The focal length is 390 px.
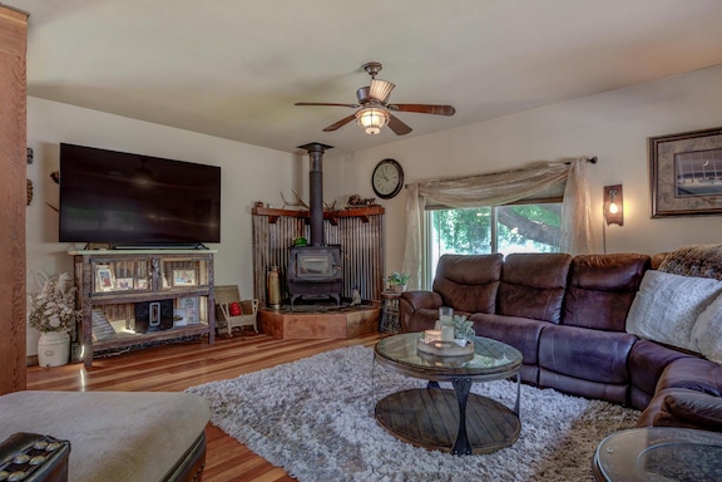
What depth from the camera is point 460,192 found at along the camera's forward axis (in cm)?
475

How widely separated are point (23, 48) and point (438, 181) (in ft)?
13.3

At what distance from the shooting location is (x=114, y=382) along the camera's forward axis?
122 inches

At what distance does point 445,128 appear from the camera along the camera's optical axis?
4957mm

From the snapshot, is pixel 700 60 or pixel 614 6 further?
pixel 700 60

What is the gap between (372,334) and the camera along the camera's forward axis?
494 centimetres

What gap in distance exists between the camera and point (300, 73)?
323 cm

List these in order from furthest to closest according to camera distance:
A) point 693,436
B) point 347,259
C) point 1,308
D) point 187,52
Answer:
point 347,259
point 187,52
point 1,308
point 693,436

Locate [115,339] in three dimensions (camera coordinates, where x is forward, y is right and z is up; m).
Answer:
(3.82, -2.47, -0.99)

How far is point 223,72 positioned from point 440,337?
2.70 m

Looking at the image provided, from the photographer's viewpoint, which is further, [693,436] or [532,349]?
[532,349]

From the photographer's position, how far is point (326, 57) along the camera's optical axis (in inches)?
117

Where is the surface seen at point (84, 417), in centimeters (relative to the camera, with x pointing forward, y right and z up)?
(131, -96, -61)

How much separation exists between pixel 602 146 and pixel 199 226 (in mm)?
4448

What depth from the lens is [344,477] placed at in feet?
5.90

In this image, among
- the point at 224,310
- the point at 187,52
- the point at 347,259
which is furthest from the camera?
the point at 347,259

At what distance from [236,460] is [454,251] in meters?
3.71

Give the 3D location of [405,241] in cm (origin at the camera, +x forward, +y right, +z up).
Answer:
(529, 60, -1)

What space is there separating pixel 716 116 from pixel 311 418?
3.98m

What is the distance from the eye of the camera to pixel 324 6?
2362mm

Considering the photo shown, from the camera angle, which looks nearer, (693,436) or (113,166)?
(693,436)

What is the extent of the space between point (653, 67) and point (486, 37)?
5.37 feet

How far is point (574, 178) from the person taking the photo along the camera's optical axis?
394 cm
